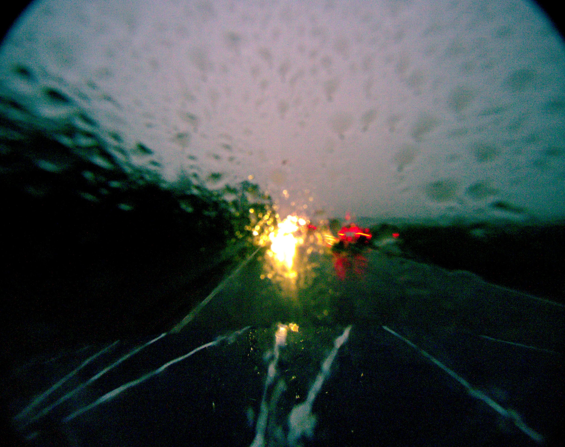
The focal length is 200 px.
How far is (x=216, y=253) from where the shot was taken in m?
14.3

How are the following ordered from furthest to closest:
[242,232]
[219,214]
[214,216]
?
[242,232], [219,214], [214,216]

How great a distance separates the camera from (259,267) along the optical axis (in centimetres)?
785

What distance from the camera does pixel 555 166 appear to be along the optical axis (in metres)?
1.44

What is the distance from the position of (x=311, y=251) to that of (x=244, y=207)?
1857 inches

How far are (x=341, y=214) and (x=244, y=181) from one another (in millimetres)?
55016

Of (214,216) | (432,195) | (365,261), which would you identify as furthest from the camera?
(214,216)

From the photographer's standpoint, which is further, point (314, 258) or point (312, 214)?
point (314, 258)

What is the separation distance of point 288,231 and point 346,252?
70.1 ft

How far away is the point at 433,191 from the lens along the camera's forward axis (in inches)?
88.5

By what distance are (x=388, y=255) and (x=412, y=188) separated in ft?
33.6

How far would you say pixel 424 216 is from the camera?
223 centimetres

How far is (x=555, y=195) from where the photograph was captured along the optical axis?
1543mm

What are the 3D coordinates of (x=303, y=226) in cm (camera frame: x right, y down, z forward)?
(334, 14, 3298)

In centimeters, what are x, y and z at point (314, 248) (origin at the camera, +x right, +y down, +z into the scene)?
(210, 152, 1341)

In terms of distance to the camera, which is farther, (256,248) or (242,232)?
(242,232)

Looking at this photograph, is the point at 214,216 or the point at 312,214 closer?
the point at 312,214

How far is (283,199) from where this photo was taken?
2675 mm

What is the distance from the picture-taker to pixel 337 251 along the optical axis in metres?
11.8

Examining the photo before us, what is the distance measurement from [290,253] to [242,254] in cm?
295

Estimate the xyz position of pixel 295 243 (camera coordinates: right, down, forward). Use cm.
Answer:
(98, 151, 1695)

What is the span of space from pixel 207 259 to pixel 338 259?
23.5ft
